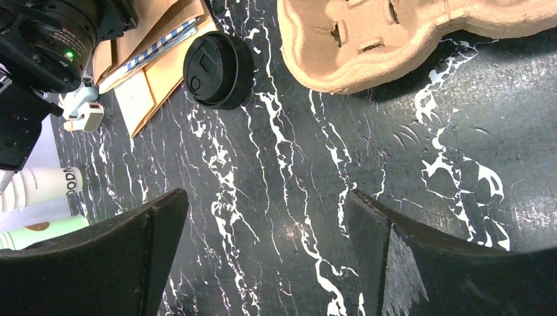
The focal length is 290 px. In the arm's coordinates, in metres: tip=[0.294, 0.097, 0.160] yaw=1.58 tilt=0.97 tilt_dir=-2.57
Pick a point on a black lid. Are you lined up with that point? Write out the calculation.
Black lid: at (219, 60)
Going straight down, the gripper lands at: (365, 166)
Gap right in the image ≈ -0.146 m
Gap up in the image ≈ 0.109 m
Image right, in the arm's axes = (cos(yaw), sin(yaw)) = (cos(1.58), sin(1.58)) = (-0.009, 1.000)
Image up, in the arm's axes = (-sin(yaw), cos(yaw)) = (-1.000, -0.009)
Move = gap right × image right + gap up × image up = -0.146 × (-0.009, 1.000) + 0.109 × (-1.000, -0.009) = (-0.108, -0.147) m
Target = tip + move = (0.294, 0.097) + (-0.108, -0.147) = (0.186, -0.050) m
Length of the move = √((-0.108)² + (-0.147)²) = 0.182 m
Lined up (within 0.02 m)? 0.182 ≥ 0.02, so no
